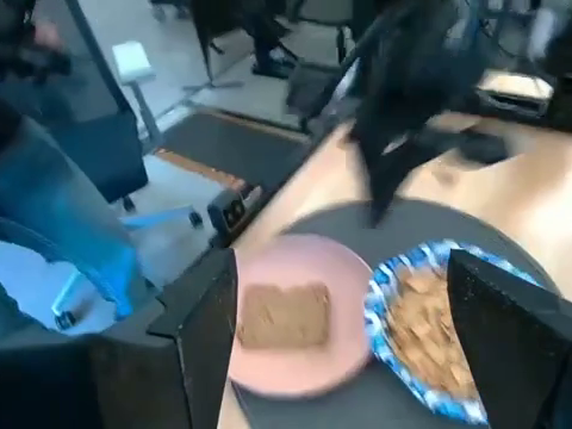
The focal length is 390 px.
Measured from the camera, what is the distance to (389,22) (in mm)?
276

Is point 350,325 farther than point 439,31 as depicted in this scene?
Yes

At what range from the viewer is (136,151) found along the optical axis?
1.264 m

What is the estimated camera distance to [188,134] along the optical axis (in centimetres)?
248.6

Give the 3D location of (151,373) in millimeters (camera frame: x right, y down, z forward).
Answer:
(-20, 24, 60)

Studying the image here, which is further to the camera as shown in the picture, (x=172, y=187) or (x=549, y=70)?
(x=172, y=187)

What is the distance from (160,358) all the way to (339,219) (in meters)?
0.491

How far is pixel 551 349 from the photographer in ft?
0.199

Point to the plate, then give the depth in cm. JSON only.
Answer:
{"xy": [298, 372], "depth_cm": 38.7}

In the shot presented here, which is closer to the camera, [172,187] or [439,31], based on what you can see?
[439,31]

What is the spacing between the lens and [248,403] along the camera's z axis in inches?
15.13

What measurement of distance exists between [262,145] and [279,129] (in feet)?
0.642

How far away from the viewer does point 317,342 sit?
16.44 inches

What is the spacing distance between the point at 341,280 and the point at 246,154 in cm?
186.2

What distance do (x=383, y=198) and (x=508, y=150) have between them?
0.103 m

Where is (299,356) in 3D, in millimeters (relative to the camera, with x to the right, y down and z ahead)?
(15, 150, 407)

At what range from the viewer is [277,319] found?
0.434m

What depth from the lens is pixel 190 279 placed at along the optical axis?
0.087 meters
